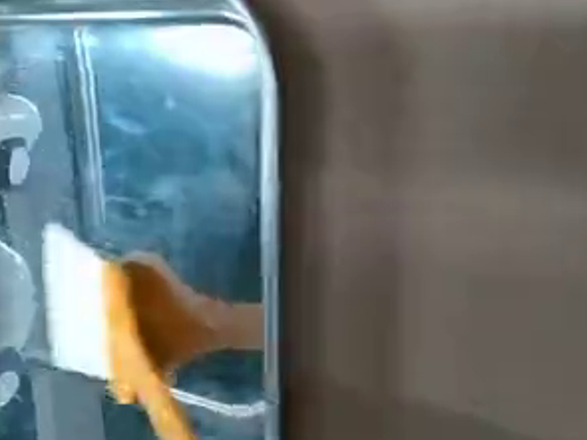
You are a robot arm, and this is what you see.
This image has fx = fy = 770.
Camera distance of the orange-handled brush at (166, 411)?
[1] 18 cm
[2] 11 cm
1
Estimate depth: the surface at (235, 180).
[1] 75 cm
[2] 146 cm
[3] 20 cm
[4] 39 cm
3
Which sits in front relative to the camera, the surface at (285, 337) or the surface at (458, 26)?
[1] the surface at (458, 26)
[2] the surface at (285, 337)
1
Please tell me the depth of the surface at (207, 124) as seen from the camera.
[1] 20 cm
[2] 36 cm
1
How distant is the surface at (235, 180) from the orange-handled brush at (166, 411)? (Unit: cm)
6 cm
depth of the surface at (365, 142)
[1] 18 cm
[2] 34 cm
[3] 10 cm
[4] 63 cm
1
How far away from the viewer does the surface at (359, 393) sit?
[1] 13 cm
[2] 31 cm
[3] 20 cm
3
